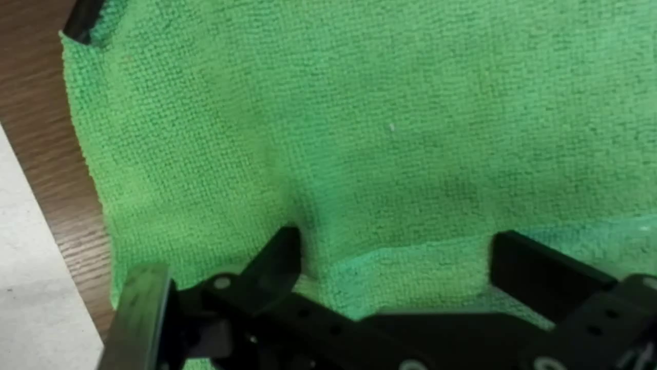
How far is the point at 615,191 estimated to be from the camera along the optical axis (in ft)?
0.43

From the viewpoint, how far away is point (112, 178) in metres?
0.14

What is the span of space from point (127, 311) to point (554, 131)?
14.2 centimetres

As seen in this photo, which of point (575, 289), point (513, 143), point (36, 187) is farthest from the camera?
point (36, 187)

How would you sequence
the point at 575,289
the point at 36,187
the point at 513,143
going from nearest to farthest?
the point at 575,289 → the point at 513,143 → the point at 36,187

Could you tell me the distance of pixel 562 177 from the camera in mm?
133

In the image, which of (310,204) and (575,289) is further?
(310,204)

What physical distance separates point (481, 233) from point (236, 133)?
0.10 metres

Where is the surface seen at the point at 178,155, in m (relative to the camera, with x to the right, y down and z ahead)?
(-0.056, -0.011, 0.140)

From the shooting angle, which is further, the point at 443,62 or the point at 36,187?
the point at 36,187

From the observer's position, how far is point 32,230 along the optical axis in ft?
0.52

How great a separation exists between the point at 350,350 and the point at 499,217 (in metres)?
0.09

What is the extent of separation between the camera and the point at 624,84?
126mm

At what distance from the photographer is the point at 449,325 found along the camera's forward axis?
90 mm

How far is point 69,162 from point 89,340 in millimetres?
80

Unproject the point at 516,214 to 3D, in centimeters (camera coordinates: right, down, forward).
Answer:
(6.8, 1.0, 13.8)

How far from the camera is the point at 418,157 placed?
13.6 centimetres

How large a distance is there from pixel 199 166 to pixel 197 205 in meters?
0.01

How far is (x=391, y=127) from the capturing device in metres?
0.13

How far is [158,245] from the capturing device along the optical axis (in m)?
0.15

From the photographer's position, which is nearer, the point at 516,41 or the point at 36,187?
the point at 516,41

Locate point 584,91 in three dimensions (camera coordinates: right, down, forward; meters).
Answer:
(0.086, -0.032, 0.127)
